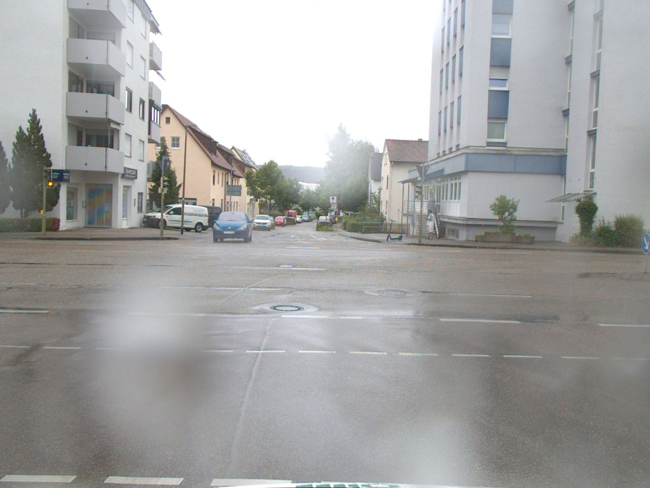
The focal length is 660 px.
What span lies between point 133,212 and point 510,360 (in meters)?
38.0

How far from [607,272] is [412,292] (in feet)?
28.2

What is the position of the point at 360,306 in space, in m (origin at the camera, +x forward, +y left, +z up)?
(13.62, -0.74, -1.23)

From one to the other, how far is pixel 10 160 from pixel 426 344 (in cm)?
3123

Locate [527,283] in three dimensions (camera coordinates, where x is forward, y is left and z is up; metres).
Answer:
(17.68, -5.42, -1.01)

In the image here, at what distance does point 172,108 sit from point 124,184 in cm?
2638

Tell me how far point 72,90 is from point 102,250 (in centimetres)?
1528

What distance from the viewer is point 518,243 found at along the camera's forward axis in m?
32.5

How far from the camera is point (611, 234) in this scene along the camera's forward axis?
30512 mm

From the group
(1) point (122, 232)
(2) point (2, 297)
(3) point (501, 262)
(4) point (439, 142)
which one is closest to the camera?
(2) point (2, 297)

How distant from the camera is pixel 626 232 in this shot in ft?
99.0

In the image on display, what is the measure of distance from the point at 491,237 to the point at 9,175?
24394 millimetres

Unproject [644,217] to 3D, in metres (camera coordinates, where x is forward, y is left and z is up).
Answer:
(32.29, -15.62, 1.21)

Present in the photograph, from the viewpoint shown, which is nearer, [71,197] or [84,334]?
[84,334]

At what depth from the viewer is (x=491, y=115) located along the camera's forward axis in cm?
3725

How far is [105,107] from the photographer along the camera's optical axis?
3534cm

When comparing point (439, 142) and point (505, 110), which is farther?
point (439, 142)

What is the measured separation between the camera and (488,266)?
22162mm

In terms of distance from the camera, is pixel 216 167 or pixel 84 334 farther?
pixel 216 167

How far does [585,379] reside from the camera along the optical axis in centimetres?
744

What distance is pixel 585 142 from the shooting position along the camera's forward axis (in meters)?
33.9

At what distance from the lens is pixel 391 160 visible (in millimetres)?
73776

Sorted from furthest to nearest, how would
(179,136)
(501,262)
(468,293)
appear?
(179,136), (501,262), (468,293)
